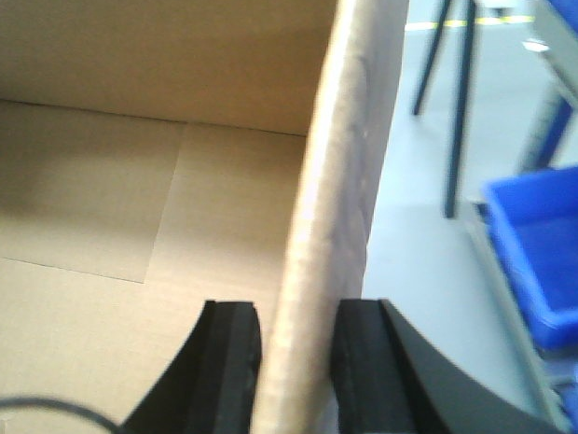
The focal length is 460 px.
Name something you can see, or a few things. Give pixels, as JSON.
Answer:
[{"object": "blue bin", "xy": [542, 248]}]

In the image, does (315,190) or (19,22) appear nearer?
(315,190)

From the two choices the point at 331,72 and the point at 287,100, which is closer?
the point at 331,72

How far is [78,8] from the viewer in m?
0.241

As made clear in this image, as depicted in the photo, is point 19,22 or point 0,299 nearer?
point 19,22

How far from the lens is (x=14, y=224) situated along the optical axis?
0.351 metres

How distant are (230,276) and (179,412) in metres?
0.231

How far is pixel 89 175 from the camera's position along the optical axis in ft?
1.164

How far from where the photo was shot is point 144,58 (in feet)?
0.885

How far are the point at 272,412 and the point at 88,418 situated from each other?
10.86 inches

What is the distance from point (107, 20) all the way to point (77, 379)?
0.227 m

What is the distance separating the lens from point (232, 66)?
260 mm

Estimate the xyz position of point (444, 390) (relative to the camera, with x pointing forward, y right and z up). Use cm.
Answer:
(7.6, 2.5, -2.8)

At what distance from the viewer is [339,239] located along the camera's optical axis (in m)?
0.114

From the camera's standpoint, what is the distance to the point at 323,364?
102 mm

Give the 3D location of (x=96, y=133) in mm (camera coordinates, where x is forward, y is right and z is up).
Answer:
(363, -152, 67)

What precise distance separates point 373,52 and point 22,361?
318 millimetres

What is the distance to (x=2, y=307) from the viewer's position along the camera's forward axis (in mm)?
326
